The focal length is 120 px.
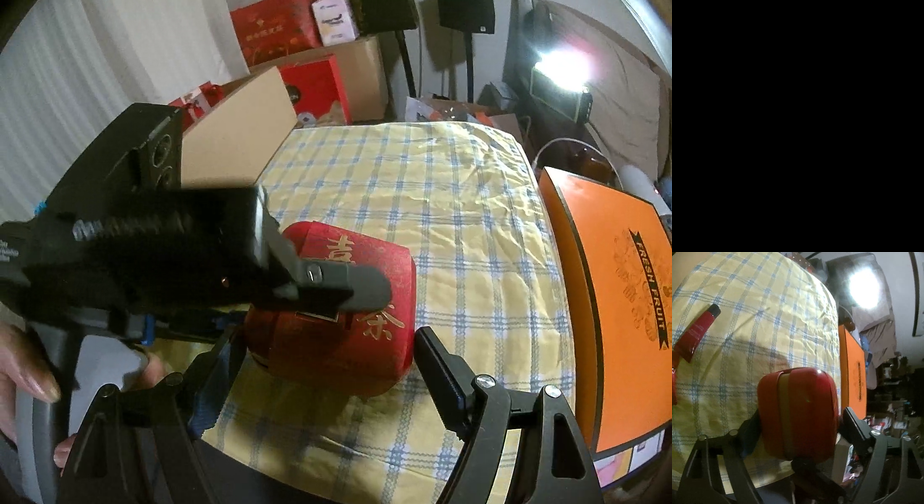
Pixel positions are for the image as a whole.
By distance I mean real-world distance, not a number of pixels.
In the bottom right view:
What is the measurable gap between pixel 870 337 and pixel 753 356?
1.411 metres

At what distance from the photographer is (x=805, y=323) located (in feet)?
0.635

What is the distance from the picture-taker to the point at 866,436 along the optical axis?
66 millimetres

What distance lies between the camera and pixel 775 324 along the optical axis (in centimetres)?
14.8

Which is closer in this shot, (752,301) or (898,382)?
(752,301)

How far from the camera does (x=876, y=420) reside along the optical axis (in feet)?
5.154

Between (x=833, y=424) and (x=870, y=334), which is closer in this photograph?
(x=833, y=424)

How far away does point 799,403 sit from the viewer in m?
0.086

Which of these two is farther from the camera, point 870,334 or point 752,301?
point 870,334

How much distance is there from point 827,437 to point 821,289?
32.6 centimetres

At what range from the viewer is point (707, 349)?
0.087 m

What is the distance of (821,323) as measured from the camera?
0.755 feet

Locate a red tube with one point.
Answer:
(697, 331)

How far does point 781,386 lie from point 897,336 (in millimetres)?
2228

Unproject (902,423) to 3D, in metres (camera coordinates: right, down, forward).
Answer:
(1.797, 0.813, 1.362)

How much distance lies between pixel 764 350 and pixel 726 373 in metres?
0.054

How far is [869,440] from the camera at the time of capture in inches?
2.48

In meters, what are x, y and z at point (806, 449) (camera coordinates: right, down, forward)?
(0.006, 0.057, 0.083)
